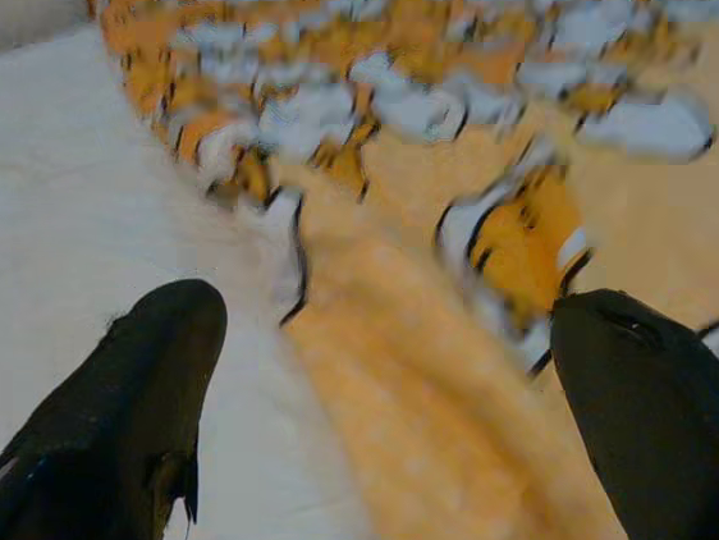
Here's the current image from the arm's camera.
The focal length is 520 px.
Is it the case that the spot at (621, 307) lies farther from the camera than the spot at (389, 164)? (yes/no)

No.

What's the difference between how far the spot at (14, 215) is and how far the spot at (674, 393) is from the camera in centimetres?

44.1 cm.

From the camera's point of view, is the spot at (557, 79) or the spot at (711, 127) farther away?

The spot at (557, 79).

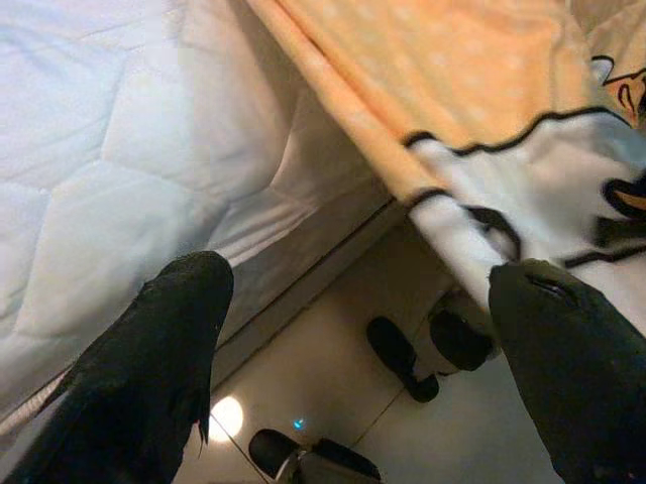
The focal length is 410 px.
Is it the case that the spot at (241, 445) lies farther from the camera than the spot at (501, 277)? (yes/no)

Yes.

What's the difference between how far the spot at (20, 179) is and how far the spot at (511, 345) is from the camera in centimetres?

14.5 cm.

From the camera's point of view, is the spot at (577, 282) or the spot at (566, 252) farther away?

The spot at (566, 252).

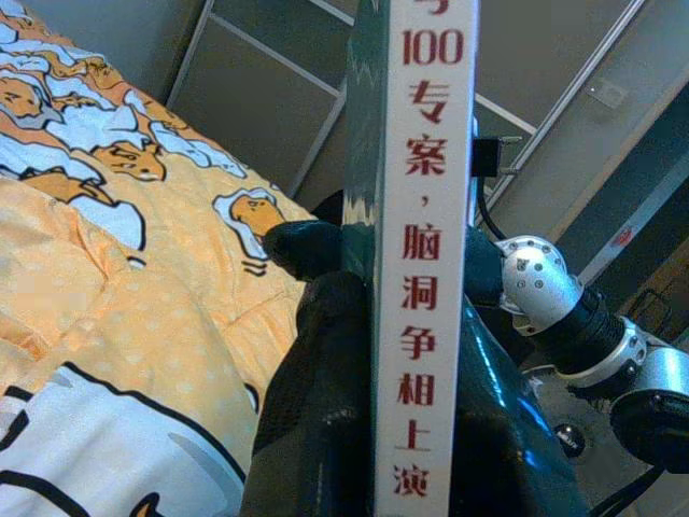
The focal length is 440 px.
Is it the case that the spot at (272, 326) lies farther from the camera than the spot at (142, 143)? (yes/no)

No.

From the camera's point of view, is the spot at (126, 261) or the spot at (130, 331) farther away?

The spot at (126, 261).

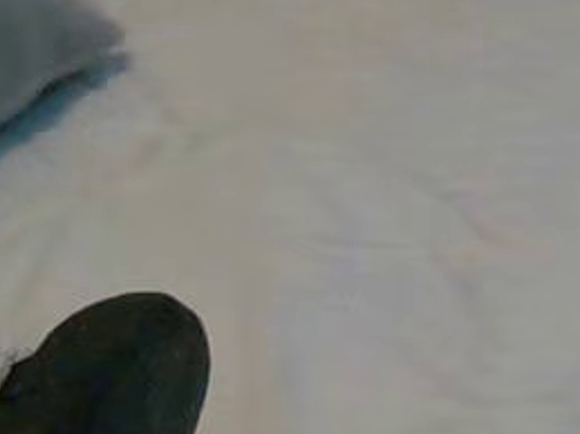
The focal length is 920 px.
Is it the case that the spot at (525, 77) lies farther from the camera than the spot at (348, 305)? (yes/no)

Yes.

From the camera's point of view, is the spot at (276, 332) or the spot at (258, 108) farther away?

The spot at (258, 108).

